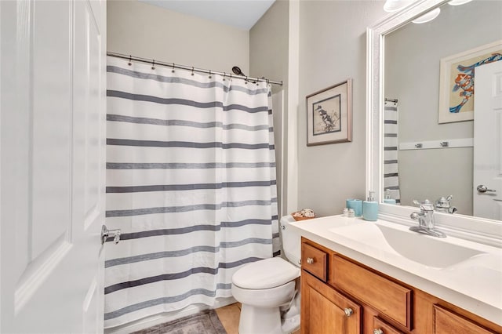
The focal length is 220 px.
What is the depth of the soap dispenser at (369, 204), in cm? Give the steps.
Edge pixels: (370, 191), (370, 221)
True size ~ 15.8 cm
Size in the image = 221 - 191 = 30 px
Depth = focal length * true size / size in the image = 220 * 15.8 / 30 = 115.9 cm
